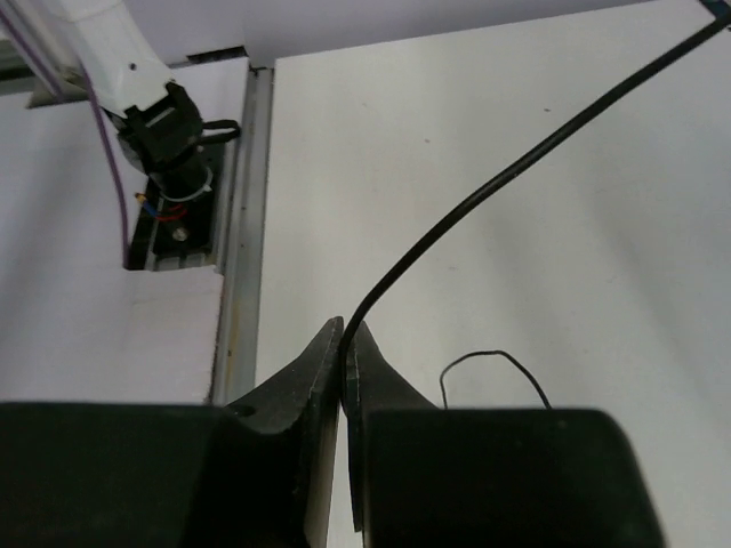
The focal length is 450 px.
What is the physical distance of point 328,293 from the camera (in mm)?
461

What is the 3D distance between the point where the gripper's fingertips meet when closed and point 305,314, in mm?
306

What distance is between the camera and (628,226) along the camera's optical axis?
1.523ft

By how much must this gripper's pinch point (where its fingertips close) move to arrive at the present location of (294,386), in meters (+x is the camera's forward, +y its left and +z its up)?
(-0.060, 0.008, -0.005)

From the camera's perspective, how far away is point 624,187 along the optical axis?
494 millimetres

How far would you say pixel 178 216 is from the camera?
0.531m

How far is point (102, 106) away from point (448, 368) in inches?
16.26

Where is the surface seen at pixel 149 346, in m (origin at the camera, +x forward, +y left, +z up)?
(0.450, 0.219, -0.066)

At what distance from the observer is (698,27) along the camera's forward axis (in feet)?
2.089

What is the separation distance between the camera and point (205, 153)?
0.598m

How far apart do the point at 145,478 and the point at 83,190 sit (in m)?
0.688

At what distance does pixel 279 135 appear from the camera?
24.10 inches

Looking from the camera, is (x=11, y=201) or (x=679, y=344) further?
(x=11, y=201)

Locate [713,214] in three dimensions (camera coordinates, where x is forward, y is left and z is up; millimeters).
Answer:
(461, -362, 70)

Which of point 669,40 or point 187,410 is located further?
point 669,40

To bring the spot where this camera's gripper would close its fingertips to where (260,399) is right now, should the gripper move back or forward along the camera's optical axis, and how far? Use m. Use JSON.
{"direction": "back", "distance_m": 0.067}

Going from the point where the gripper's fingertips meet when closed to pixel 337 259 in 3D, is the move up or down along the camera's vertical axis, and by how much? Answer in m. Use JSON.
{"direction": "up", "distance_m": 0.039}

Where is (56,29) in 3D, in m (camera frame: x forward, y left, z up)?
(0.657, 0.459, 0.374)

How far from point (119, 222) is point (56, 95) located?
0.341 meters

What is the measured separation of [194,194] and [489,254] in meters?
0.350

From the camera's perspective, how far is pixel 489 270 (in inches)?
17.91

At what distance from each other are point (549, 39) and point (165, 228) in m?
0.612

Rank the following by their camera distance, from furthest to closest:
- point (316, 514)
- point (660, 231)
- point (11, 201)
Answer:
point (11, 201) → point (660, 231) → point (316, 514)

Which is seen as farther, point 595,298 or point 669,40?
point 669,40

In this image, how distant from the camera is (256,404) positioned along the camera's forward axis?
0.078m

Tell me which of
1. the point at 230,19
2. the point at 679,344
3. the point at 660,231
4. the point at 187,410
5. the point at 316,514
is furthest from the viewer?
the point at 230,19

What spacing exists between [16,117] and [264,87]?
40.8 centimetres
